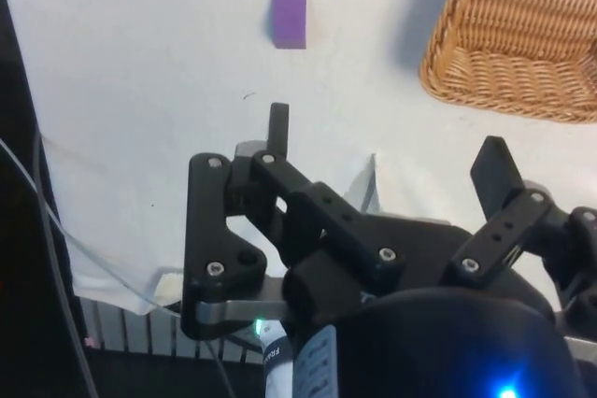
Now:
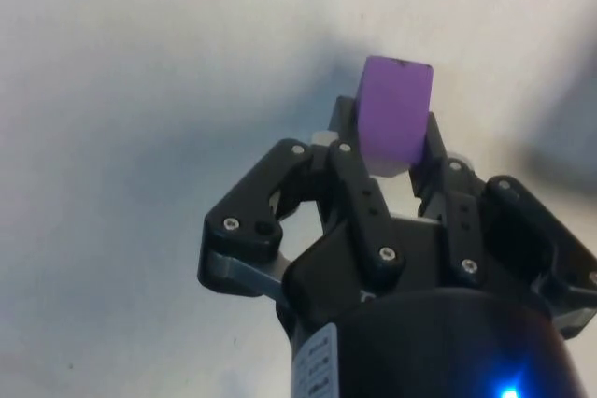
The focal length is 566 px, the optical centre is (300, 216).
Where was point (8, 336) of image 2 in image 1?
[114, 188]
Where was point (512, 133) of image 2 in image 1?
[387, 40]
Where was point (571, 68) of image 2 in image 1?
[410, 1]
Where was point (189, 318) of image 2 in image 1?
hidden
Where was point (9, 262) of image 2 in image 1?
[113, 139]
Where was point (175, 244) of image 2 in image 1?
[206, 122]
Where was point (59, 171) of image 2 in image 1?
[138, 81]
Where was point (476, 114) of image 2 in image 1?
[364, 31]
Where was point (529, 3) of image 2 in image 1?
out of view
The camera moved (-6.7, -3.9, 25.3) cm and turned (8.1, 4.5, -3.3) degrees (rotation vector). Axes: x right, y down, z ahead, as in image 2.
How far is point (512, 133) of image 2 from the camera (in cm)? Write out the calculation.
In image 1: (387, 40)
Lens distortion: small
With the camera's turn undone = (387, 40) rotated by (-8.1, -4.5, 3.3) degrees = (347, 130)
Disparity in x = 347 - 512 = -165 px
Pixels from centre = 347 - 300 = 47 px
Depth = (focal length * move right - pixels from centre * move ahead) / disparity = (566 * (-6.7) - 47 * 25.3) / (-165) = (-3792.2 - 1189.1) / (-165) = -4981.3 / (-165) = 30.2 cm
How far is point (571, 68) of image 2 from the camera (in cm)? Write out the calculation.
In image 1: (410, 1)
Lens distortion: small
With the camera's turn undone = (410, 1) rotated by (-8.1, -4.5, 3.3) degrees = (370, 95)
Disparity in x = 370 - 571 = -201 px
Pixels from centre = 370 - 300 = 70 px
Depth = (focal length * move right - pixels from centre * move ahead) / disparity = (566 * (-6.7) - 70 * 25.3) / (-201) = (-3792.2 - 1771) / (-201) = -5563.2 / (-201) = 27.7 cm
